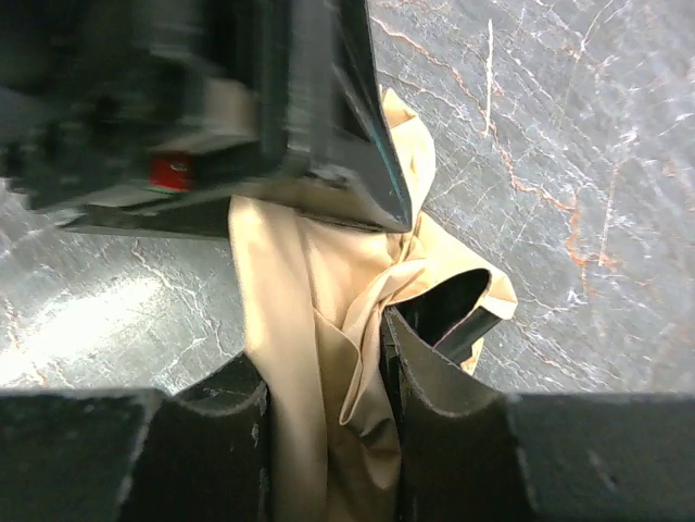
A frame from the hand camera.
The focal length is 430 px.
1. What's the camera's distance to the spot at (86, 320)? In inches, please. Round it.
7 inches.
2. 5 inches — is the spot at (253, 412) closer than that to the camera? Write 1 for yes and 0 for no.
1
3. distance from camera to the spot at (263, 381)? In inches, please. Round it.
3 inches.
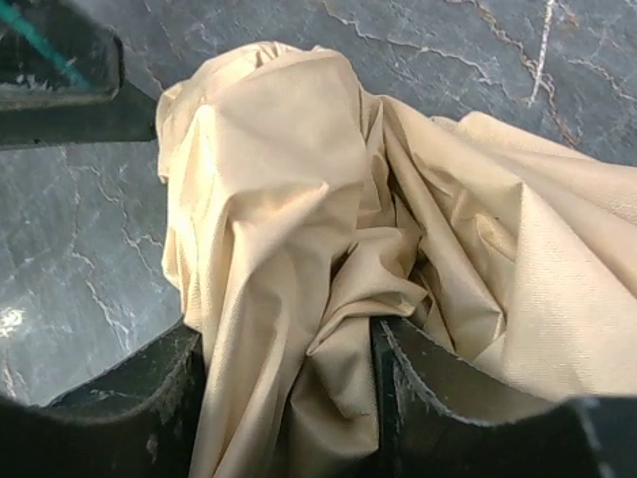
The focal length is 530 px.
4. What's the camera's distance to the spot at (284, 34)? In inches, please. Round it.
8 inches.
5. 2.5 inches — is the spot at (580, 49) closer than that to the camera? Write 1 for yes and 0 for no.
0
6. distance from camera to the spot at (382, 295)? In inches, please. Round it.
5 inches.
